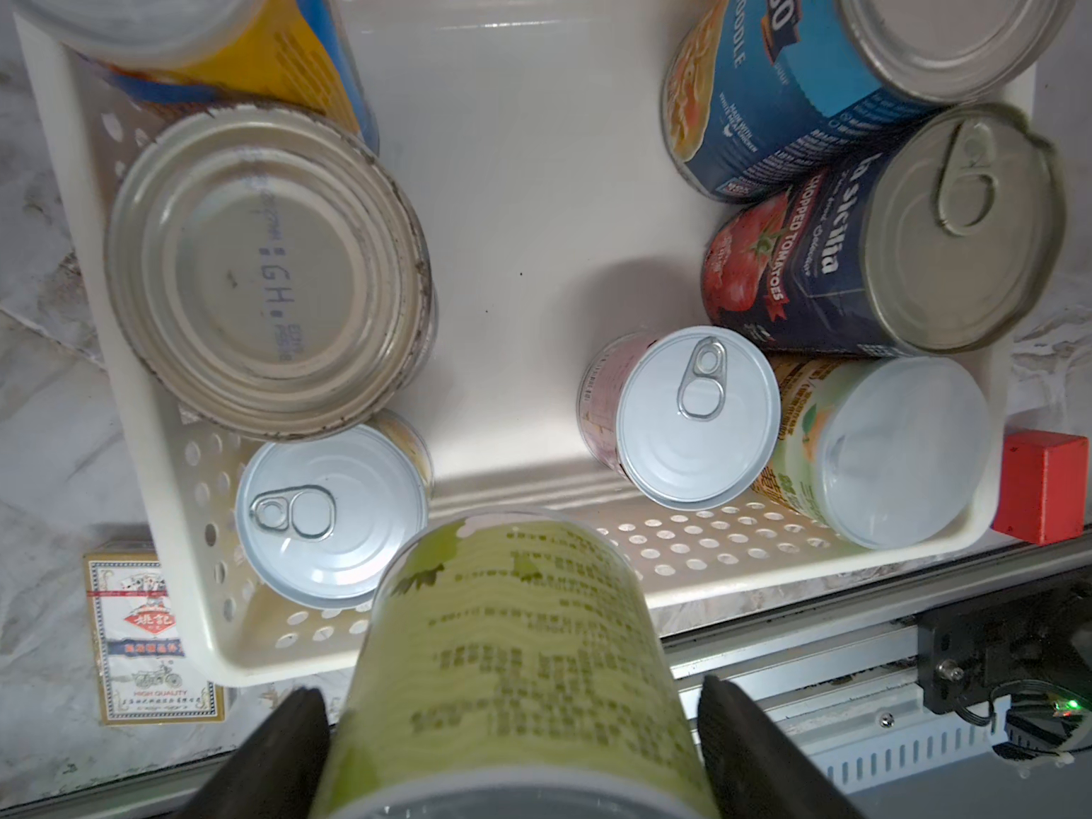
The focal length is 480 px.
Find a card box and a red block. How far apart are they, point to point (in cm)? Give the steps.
Card box: pixel (153, 640), depth ≈ 23.3 cm
Red block: pixel (1039, 484), depth ≈ 27.9 cm
Difference across the image ≈ 48.9 cm
Depth difference = 27.9 − 23.3 = 4.6 cm
Straight-line distance = √(difference across the image² + depth difference²) = √(48.9² + 4.6²) = 49.1 cm
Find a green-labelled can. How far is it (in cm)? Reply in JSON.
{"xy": [508, 632], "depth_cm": 8.1}
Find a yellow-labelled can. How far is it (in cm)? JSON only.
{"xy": [329, 515], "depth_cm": 19.0}
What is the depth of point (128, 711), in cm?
23.9
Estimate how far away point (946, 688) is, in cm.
31.6
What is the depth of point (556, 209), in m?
0.24
